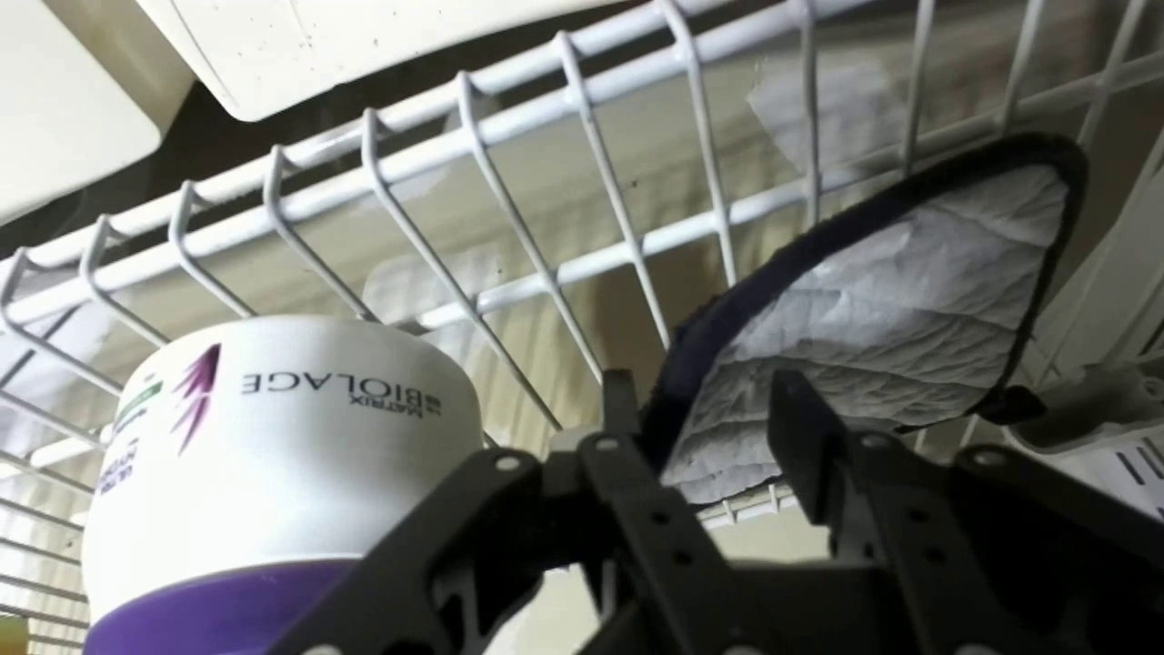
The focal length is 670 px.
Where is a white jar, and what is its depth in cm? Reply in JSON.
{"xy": [296, 419], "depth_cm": 15.4}
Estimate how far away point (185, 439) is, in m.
0.151
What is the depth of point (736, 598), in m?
0.078
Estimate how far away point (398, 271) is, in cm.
63.7
